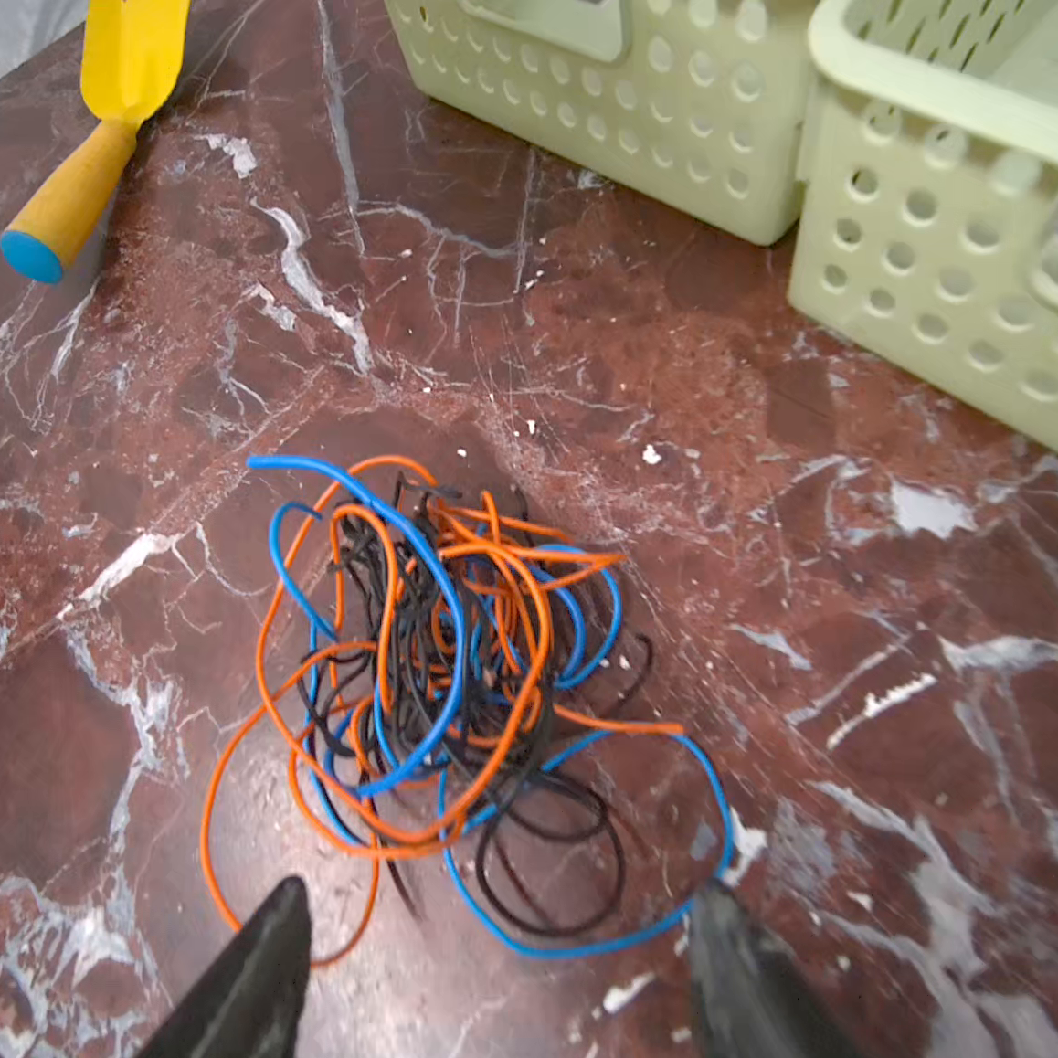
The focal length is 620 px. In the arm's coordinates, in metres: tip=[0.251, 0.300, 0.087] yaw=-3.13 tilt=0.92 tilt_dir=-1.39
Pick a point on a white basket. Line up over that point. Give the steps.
White basket: at (658, 89)
Where the gripper would land: (564, 887)
Error right in the picture ≈ 0.046 m
Error up in the picture ≈ 0.209 m
Picture right, in the arm's axes = (cos(yaw), sin(yaw)) = (cos(-3.13), sin(-3.13)) = (-1.000, -0.012)
Picture up, in the arm's axes = (-sin(yaw), cos(yaw)) = (0.012, -1.000)
Move = error right · picture right + error up · picture up = 0.046 · (-1.000, -0.012) + 0.209 · (0.012, -1.000) = (-0.043, -0.210) m
New position = tip + move = (0.251, 0.300) + (-0.043, -0.210) = (0.208, 0.090) m
Distance to move = √((-0.043)² + (-0.210)²) = 0.214 m
Lined up before the move (within 0.02 m)? 0.214 ≥ 0.02, so no
